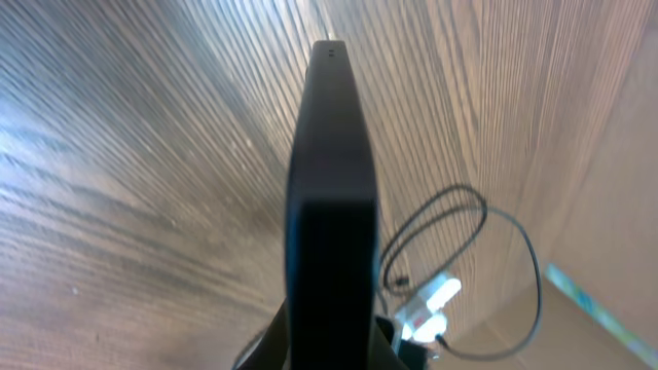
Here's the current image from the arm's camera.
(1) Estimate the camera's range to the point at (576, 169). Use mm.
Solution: Roughly 554 mm.
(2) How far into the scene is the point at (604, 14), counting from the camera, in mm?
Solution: Roughly 337 mm.
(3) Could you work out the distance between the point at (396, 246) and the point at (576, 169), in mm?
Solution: Roughly 372 mm.
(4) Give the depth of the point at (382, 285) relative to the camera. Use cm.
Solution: Roughly 46.5 cm.
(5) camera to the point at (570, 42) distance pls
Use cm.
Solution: Roughly 33.7 cm.
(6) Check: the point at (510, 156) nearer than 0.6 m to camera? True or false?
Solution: True.
